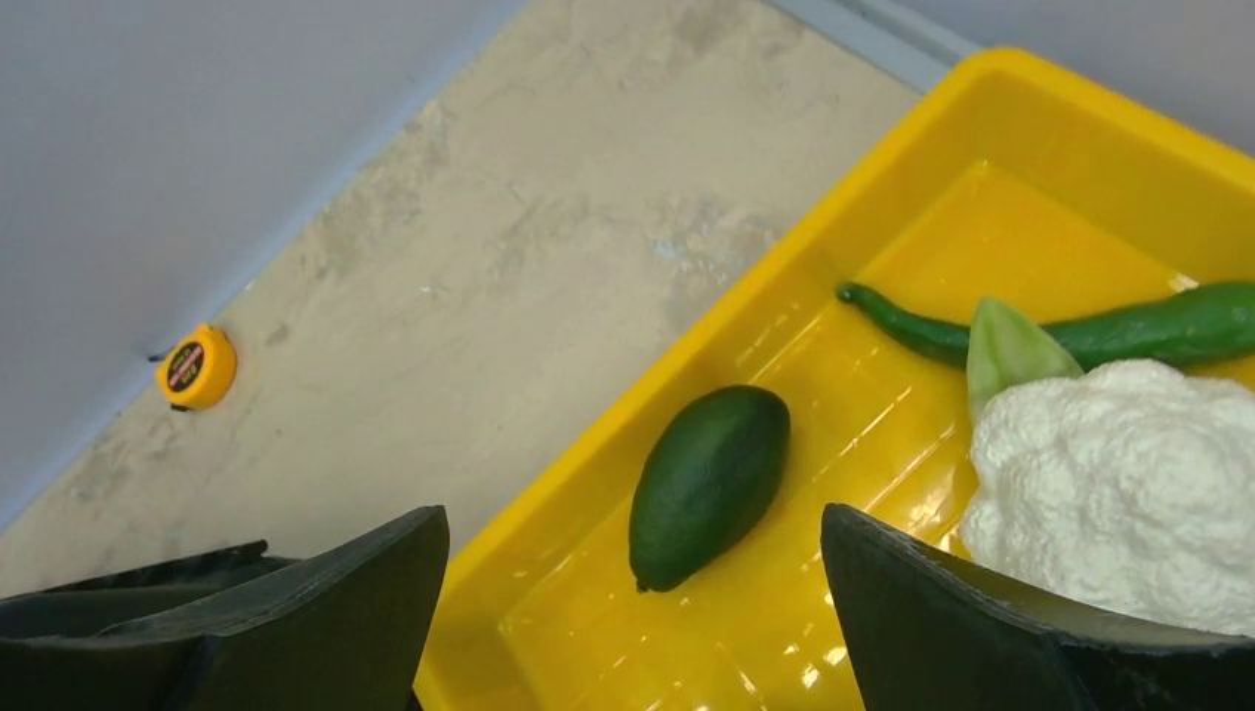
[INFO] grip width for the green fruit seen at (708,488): 0.05 m
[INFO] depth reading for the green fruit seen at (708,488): 0.26 m
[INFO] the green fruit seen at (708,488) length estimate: 0.10 m
